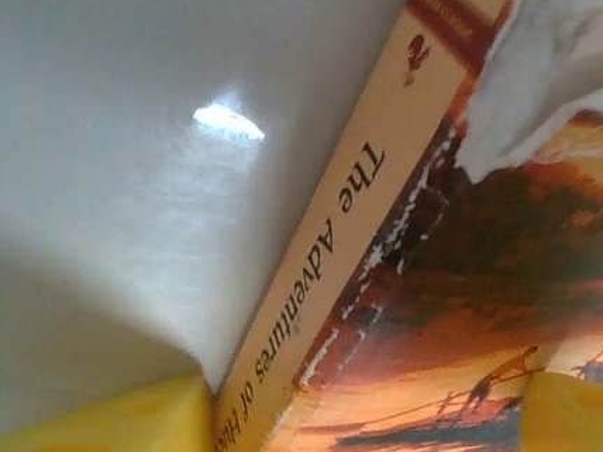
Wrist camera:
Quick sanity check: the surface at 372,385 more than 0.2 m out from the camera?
No.

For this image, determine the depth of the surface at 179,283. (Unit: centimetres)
That's 7.7 cm.

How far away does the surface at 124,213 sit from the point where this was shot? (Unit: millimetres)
I'd estimate 67 mm.

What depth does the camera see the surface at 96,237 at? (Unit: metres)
Approximately 0.068 m.

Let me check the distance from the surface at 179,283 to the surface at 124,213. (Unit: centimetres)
Estimated: 1.4 cm.

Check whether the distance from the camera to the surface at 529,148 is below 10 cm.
Yes.

